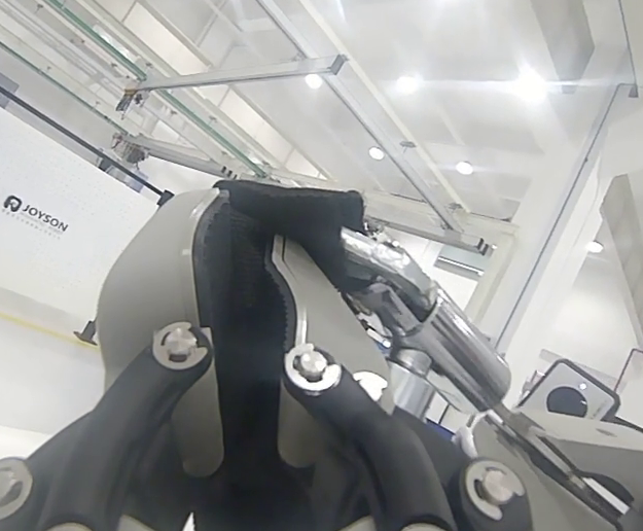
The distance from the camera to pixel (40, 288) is 2.92 m.
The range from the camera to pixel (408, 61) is 5.17 m.
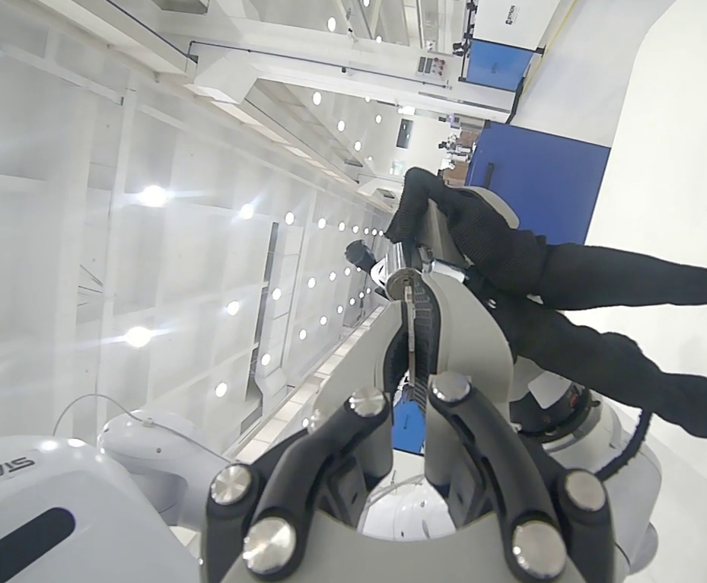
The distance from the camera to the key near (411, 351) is 0.11 m.
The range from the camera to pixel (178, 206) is 3.85 m.
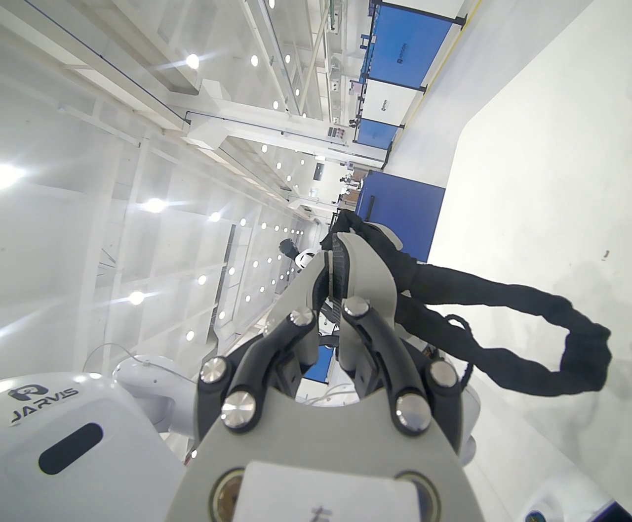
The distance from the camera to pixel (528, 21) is 1.40 m.
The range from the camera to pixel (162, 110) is 2.82 m.
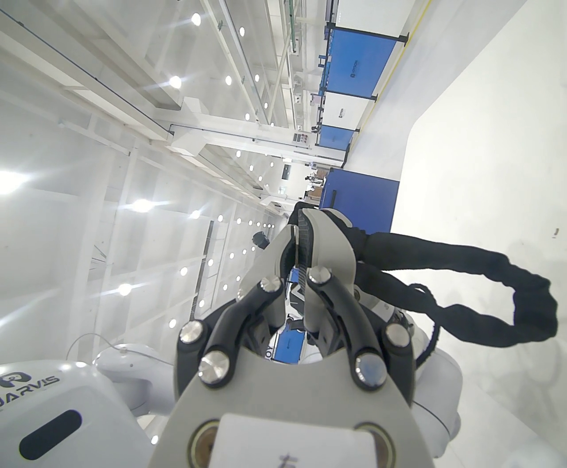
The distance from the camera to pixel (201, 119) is 3.63 m.
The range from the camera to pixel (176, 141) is 3.45 m.
